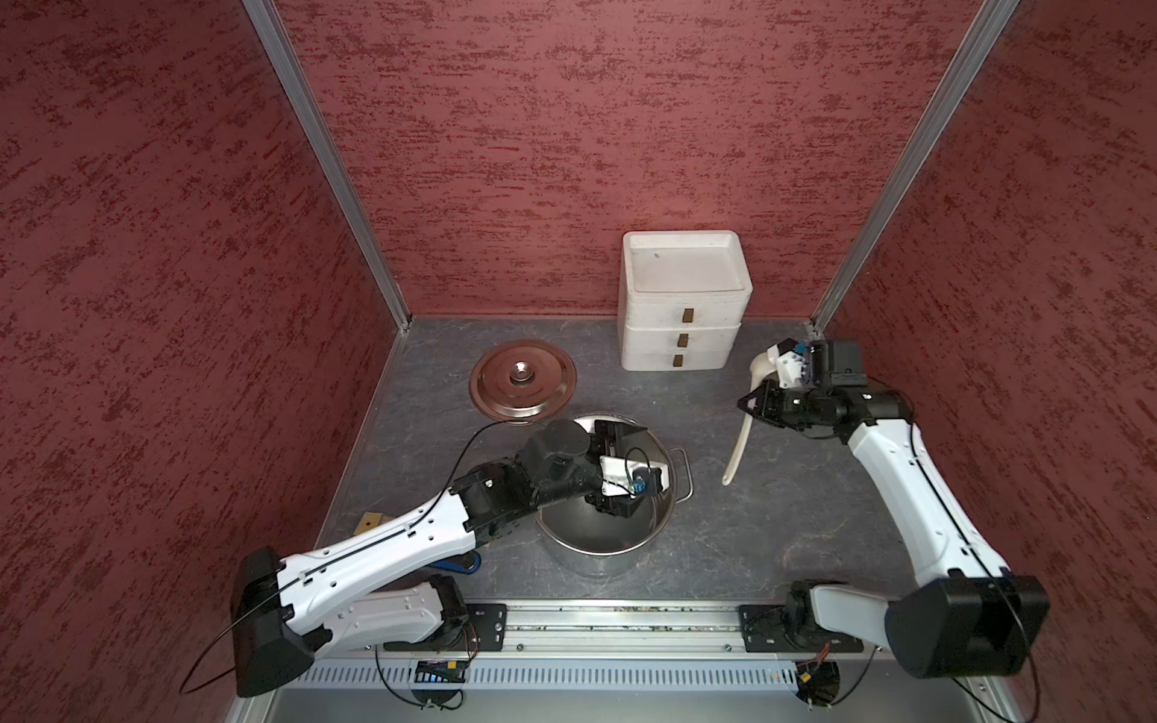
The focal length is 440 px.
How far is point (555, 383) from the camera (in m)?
1.082
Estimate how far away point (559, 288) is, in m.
1.190
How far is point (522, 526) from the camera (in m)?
0.520
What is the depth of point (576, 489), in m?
0.568
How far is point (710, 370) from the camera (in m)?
1.118
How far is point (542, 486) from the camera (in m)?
0.513
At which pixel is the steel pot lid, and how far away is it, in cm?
(517, 382), 108.0 cm
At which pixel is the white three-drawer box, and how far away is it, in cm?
(683, 296), 93.3 cm
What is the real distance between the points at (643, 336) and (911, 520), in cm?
63.8
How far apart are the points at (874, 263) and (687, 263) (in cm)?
45.8
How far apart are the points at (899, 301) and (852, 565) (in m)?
0.563
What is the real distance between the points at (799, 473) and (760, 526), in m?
0.160
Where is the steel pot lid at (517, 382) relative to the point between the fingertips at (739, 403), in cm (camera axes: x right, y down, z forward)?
-45.6, -2.5, 28.0
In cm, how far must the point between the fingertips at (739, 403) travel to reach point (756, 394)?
5.0
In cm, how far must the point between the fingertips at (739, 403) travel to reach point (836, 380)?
21.5
